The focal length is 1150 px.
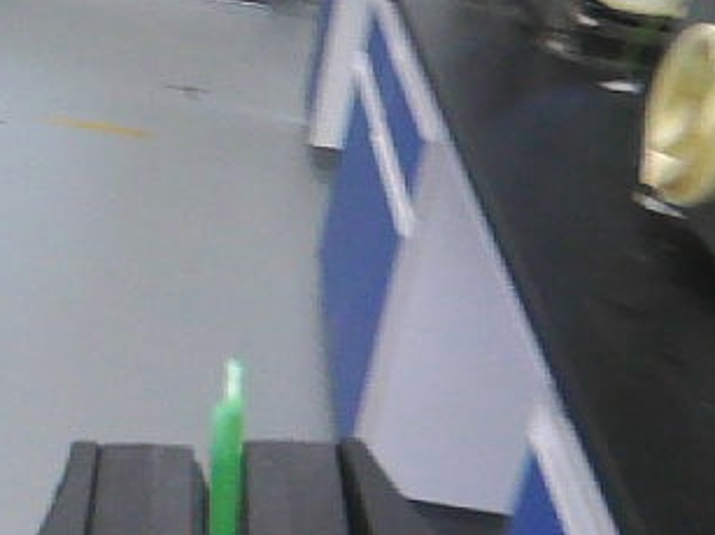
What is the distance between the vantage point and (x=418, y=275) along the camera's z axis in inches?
61.43

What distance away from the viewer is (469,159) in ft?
3.845

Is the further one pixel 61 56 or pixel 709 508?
pixel 61 56

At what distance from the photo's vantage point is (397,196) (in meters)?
1.641

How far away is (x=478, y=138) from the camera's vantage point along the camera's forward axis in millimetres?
1228

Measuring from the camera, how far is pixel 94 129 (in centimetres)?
296.2

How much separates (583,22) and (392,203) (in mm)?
356

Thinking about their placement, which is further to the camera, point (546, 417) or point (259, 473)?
point (546, 417)

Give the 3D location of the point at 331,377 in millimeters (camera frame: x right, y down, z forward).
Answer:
(-49, 203, 2130)

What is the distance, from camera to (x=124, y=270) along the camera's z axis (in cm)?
231.3

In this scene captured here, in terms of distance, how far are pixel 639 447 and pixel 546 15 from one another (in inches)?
40.28

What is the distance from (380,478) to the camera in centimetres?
11.3

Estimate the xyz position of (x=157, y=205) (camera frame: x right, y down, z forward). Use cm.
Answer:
(-46.3, -14.3, 262.8)

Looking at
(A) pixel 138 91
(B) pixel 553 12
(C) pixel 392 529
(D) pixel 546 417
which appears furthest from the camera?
(A) pixel 138 91

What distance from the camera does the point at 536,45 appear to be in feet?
5.298

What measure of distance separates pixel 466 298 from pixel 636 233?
20.58 inches

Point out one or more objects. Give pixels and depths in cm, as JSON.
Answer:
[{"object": "green spoon", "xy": [224, 489], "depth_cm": 10.7}]

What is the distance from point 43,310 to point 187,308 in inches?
11.17
